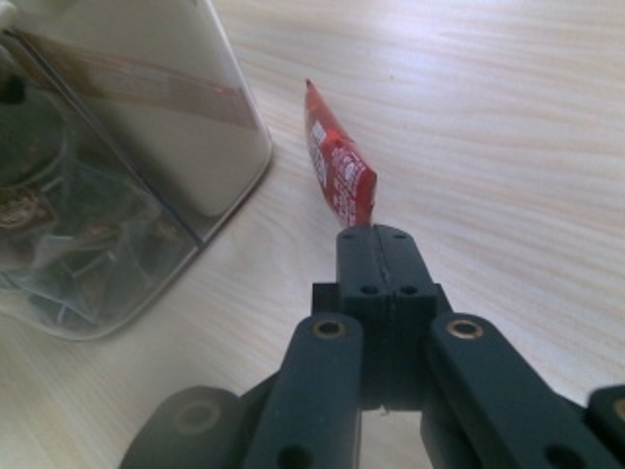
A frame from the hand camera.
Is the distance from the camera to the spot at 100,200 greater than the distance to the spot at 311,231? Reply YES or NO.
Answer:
NO
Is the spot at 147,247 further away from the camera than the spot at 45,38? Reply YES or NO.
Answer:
YES
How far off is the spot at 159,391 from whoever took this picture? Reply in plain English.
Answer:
Around 179 mm.
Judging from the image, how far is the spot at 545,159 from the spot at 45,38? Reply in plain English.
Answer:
About 198 mm apart.
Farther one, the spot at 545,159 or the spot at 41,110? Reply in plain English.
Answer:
The farther one is the spot at 545,159.
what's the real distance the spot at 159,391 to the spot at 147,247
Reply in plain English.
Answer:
I get 61 mm.
